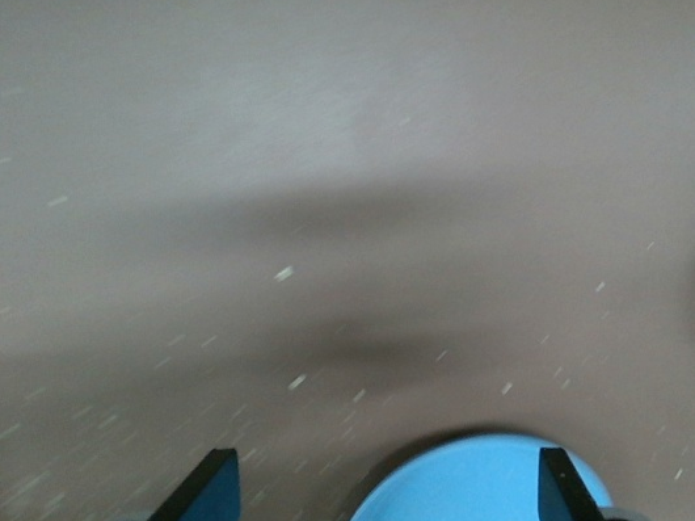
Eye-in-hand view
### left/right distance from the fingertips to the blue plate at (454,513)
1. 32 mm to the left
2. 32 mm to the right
2. 32 mm to the right

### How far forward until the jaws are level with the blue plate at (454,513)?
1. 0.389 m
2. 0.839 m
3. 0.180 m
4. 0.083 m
3. 0.180 m

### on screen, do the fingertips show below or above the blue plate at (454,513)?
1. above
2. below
1. above

